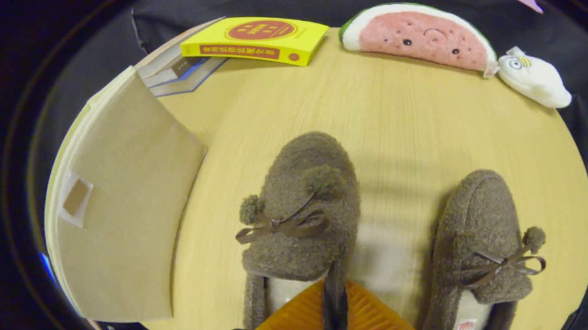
Give the depth of the spot at (365, 302) relative to the camera.
Answer: 9.0cm.
Kindly provide the distance between the spot at (237, 105) and the spot at (306, 83).
Answer: 11.1cm.
Could you check which is nearer to the camera, the spot at (306, 83) or the spot at (397, 226)?
Answer: The spot at (397, 226).
I'd like to know which is nearer the camera: the spot at (237, 105) or the spot at (431, 288).
Answer: The spot at (431, 288).
What is the depth value of the spot at (364, 261)?
Answer: 15.1cm.
Looking at this photo, what's the depth of the spot at (430, 289)?
Answer: 12.1cm.
